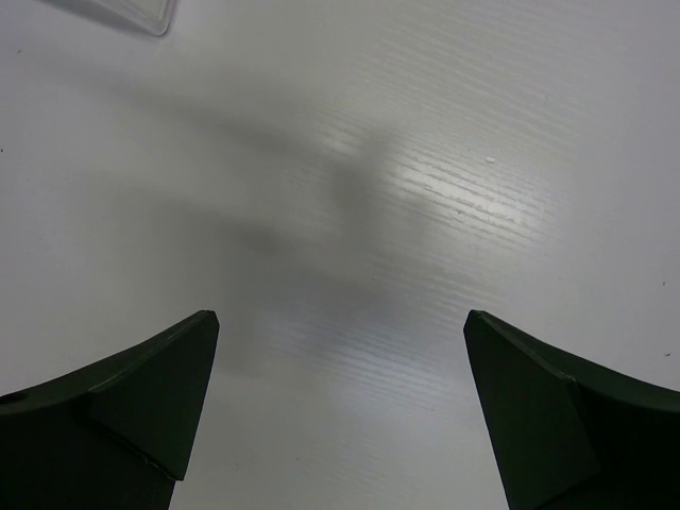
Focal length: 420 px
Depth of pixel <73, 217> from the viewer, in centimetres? The depth is 22 centimetres.
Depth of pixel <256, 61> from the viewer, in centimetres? The depth is 20 centimetres.
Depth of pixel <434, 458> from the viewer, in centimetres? The depth is 24 centimetres.
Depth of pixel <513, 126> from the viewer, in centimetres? The depth is 20 centimetres.
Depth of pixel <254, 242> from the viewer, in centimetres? The depth is 22 centimetres.
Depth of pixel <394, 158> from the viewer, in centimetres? The depth is 21 centimetres.
